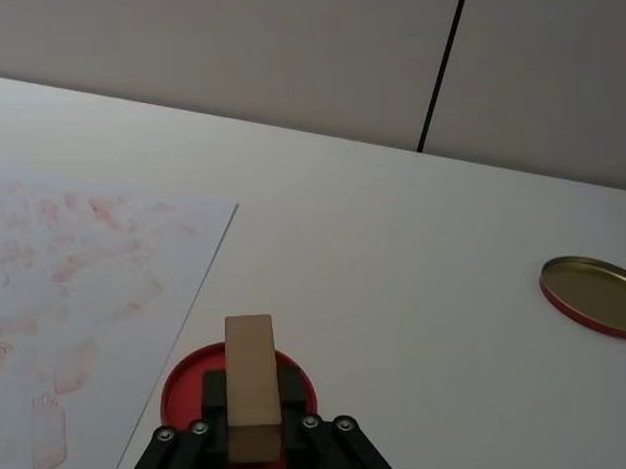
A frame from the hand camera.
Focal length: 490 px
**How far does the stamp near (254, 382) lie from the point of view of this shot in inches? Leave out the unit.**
6.3

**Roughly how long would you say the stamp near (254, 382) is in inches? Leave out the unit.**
1.9

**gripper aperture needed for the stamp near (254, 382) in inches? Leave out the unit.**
0.7

